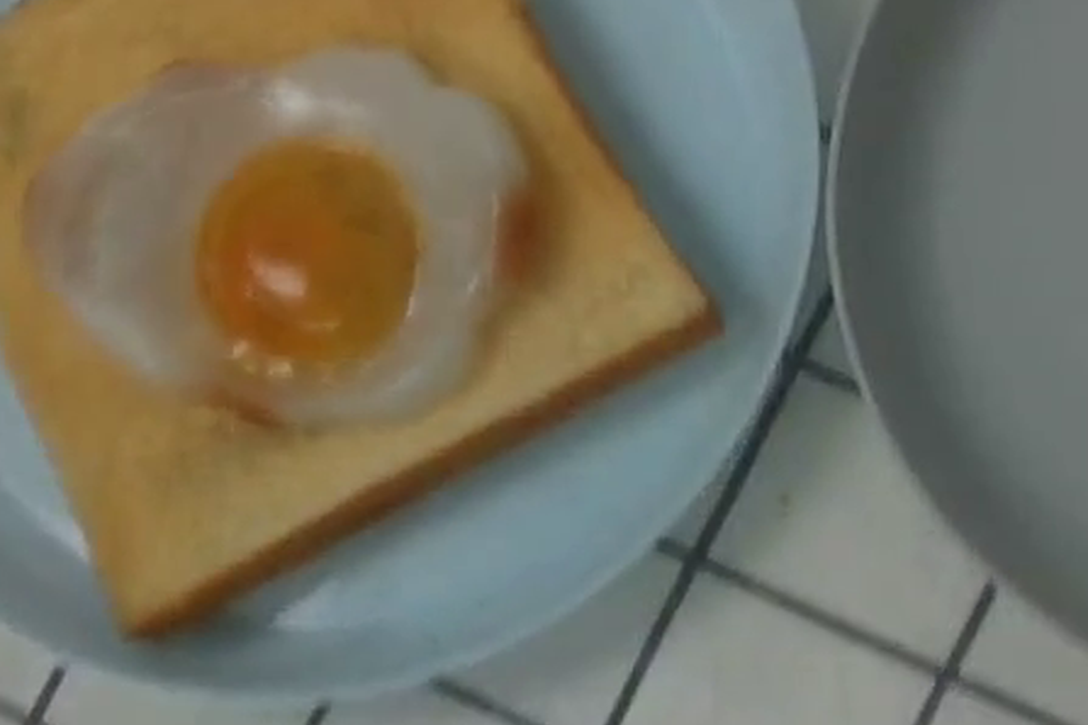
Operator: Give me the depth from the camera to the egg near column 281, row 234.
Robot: 37 centimeters
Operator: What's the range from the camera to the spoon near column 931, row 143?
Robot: no spoon in this image
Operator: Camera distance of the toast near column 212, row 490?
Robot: 38 centimeters
